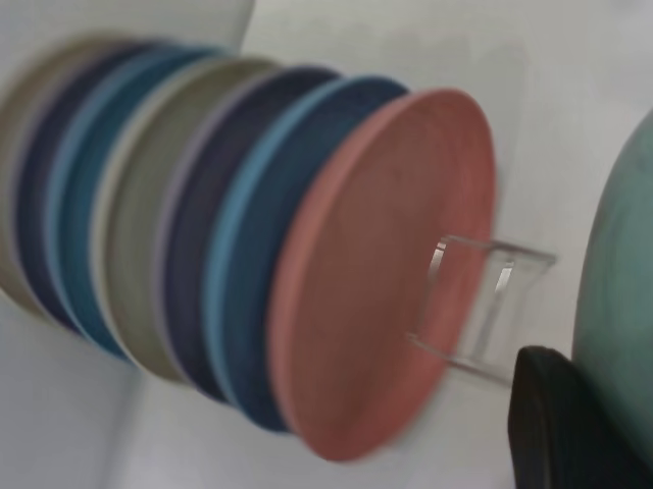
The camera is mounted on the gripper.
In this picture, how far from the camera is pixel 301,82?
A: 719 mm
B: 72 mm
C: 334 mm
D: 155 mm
C
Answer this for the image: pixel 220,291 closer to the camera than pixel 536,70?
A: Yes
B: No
A
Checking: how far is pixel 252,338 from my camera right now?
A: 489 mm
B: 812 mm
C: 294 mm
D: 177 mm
C
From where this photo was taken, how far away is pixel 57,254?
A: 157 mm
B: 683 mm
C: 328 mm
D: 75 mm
C
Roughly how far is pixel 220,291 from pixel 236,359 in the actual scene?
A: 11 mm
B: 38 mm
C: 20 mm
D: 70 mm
B
